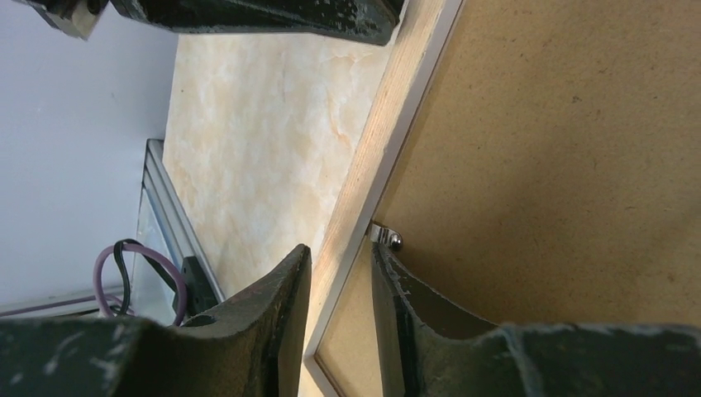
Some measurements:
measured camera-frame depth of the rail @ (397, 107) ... 0.130 meters.
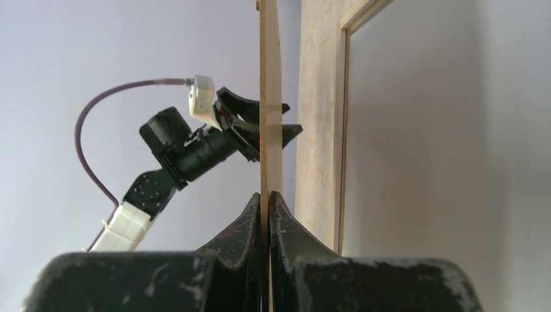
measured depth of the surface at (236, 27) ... 0.736 meters.
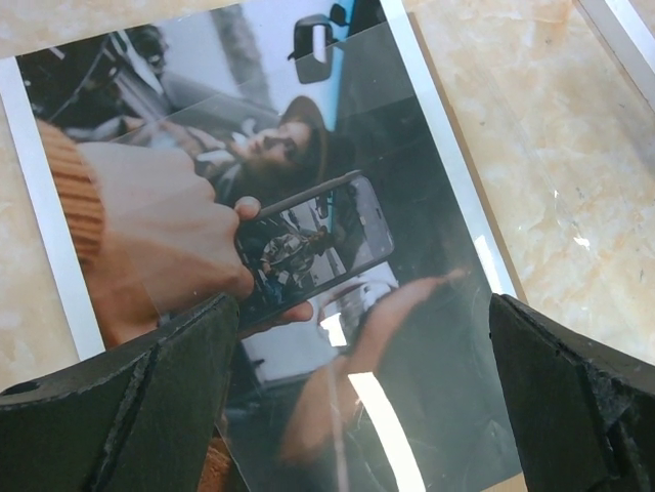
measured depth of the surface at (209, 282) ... 0.312 meters.
